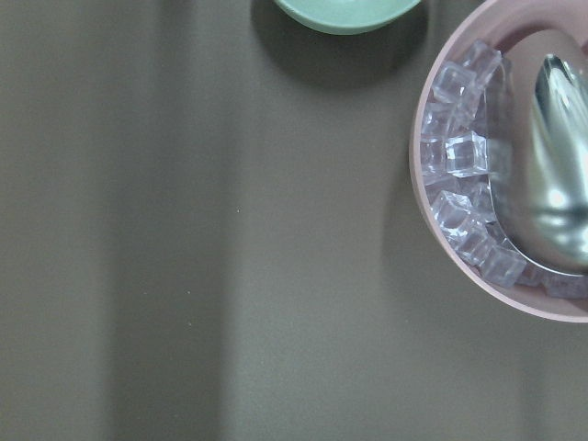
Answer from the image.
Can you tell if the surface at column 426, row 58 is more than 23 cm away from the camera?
yes
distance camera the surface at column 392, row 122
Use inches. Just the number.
12.9
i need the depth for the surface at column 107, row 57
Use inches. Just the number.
12.8
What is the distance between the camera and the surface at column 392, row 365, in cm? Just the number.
33.6
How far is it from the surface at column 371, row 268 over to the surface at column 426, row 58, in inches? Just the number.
6.6
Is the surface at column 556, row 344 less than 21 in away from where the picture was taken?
yes
